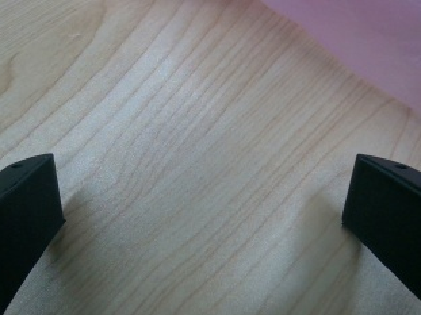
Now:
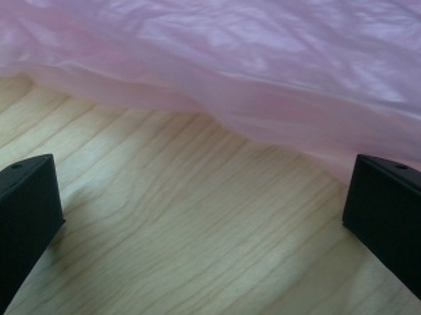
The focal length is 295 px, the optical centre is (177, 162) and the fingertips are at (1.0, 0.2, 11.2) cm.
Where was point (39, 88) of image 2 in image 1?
[20, 83]
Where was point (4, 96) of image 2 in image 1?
out of view
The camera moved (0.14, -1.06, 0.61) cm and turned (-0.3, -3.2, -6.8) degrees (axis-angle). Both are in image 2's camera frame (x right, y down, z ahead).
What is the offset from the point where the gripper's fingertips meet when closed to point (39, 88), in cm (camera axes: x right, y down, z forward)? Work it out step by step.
Match in image 1: (20, 83)
Lens distortion: small
Without the rotation = (20, 83) rotated by (0.3, 3.2, 6.8) degrees = (50, 67)
Shift in y = 67 - 88 = -21 px
Pixels from centre = 67 - 162 = -95 px
Depth = (focal length · move down - pixels from centre · move ahead) / shift = (295 · (-1.06) - (-95) · 0.61) / (-21) = (-312.7 - (-57.95)) / (-21) = -254.75 / (-21) = 12.1 cm
Right of the camera = (x - centre x) · depth / focal length = (39 - 177) · 12.1 / 295 = -5.7 cm
Down from the camera = (y - centre y) · depth / focal length = (88 - 162) · 12.1 / 295 = -3.0 cm
From the fingertips = (right, down, depth) - fingertips = (-5.7, -3.0, 12.1) - (1.0, 0.2, 11.2) = (-6.7, -3.2, 0.9) cm
Would closing now pinch that exact spot? no
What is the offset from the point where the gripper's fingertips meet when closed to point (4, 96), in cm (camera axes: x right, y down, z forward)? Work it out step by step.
Match in image 1: out of view, so can't triangulate
Depth ≈ 11.8 cm
Right of the camera = (x - centre x) · depth / focal length = (4 - 177) · 11.8 / 295 = -6.9 cm
Down from the camera = (y - centre y) · depth / focal length = (96 - 162) · 11.8 / 295 = -2.6 cm
From the fingertips = (right, down, depth) - fingertips = (-6.9, -2.6, 11.8) - (1.0, 0.2, 11.2) = (-7.9, -2.8, 0.6) cm
Would closing now pinch that exact spot? no
